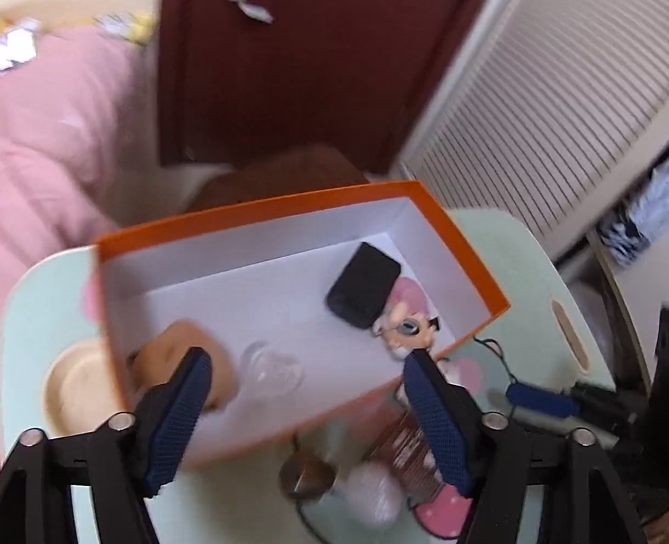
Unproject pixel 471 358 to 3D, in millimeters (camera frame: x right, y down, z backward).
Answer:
(118, 73, -264)

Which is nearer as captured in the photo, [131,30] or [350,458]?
[350,458]

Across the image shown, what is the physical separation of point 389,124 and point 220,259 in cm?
93.3

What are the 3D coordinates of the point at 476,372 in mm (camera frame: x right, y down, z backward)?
(121, 84, -258)

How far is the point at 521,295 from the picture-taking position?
332 millimetres

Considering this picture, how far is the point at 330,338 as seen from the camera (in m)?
0.235

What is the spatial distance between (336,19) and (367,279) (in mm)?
748

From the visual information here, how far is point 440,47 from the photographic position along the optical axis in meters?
0.757

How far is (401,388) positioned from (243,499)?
0.132 m

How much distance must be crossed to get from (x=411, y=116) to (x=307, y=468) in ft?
3.383

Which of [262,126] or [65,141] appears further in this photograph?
[262,126]

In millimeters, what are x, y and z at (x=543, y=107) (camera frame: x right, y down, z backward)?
(498, -374, -605)

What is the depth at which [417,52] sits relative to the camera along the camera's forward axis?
2.533 ft

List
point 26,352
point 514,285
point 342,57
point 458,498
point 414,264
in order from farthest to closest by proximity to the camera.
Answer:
point 342,57, point 514,285, point 414,264, point 458,498, point 26,352

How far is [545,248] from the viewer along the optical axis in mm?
650

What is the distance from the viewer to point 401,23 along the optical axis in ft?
2.261

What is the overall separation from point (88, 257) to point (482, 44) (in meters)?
1.012

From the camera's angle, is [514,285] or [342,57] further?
[342,57]

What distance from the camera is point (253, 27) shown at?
24.64 inches

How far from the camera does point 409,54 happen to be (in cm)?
77.5

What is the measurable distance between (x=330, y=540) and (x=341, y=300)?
0.524 feet

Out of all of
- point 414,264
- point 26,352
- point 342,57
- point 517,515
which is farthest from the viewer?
point 342,57

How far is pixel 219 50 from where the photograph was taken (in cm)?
65.7
